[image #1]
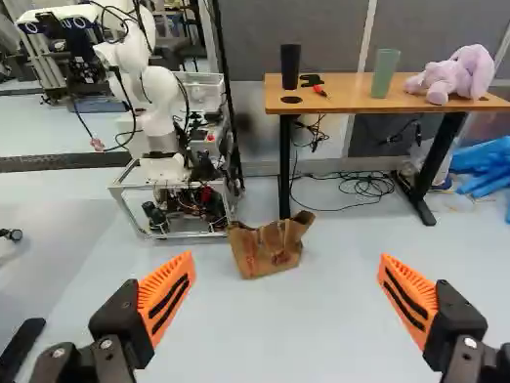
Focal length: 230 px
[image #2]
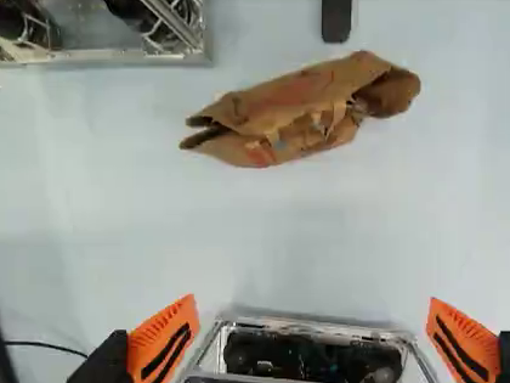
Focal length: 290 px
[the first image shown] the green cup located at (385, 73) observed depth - 36 inches
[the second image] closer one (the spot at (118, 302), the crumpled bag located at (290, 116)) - the crumpled bag located at (290, 116)
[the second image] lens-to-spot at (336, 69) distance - 22 inches
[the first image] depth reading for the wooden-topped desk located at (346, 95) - 40 inches
